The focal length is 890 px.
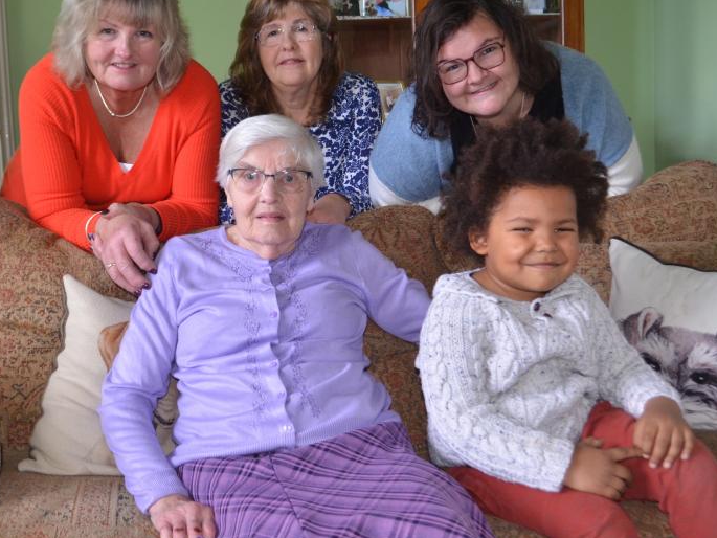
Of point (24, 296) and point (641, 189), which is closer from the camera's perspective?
point (24, 296)

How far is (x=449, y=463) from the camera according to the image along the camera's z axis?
1.51m

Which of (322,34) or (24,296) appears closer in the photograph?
(24,296)

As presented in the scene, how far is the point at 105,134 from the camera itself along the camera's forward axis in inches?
79.4

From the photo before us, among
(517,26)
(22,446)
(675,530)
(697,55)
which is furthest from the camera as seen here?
(697,55)

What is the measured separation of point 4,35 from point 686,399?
3.14 meters

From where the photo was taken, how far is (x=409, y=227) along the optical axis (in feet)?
6.33

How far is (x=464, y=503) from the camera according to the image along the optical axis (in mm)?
1323

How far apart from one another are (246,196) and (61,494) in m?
0.58

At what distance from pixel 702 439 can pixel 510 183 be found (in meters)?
0.62

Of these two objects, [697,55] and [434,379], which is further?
[697,55]

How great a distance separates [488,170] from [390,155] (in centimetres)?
66

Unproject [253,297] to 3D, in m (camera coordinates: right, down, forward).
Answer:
(-0.18, 0.05, 1.51)

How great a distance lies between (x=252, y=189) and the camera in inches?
59.1

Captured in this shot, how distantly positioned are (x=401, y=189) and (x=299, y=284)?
673 millimetres

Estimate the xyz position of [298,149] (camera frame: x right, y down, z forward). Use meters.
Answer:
(-0.10, -0.21, 1.52)

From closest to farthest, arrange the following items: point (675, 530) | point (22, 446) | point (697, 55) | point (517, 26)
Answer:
point (675, 530)
point (22, 446)
point (517, 26)
point (697, 55)

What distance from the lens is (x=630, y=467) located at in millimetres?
1427

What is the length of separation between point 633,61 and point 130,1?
3.01 m

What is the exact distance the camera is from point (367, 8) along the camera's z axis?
3776 millimetres

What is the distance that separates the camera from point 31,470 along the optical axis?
1.62 m

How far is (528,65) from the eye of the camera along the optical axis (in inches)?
79.3

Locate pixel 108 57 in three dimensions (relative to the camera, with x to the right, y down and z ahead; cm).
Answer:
(-54, -46, 192)
